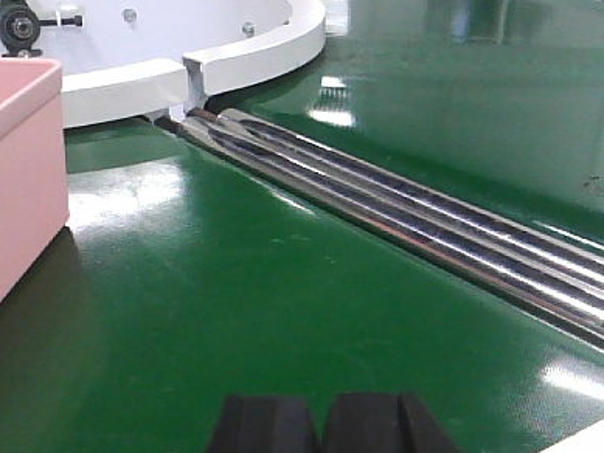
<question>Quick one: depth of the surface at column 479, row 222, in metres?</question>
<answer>0.499 m, roughly.</answer>
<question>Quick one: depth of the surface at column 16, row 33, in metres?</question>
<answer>1.068 m, roughly.</answer>
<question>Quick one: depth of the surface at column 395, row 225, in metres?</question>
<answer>0.496 m, roughly.</answer>
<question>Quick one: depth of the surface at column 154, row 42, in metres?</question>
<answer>1.133 m, roughly.</answer>
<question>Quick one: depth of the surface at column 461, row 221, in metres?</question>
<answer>0.502 m, roughly.</answer>
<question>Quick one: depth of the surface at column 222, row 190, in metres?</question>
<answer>0.546 m, roughly.</answer>
